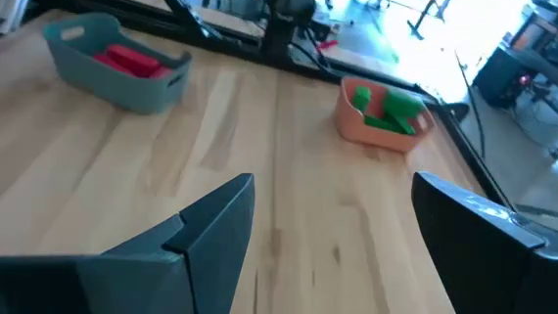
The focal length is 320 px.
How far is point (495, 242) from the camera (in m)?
0.067
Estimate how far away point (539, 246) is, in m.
0.060
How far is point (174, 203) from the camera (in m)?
0.316
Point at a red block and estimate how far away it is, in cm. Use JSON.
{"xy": [138, 63], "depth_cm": 41.1}
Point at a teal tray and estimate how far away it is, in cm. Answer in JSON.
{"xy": [79, 36], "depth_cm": 40.5}
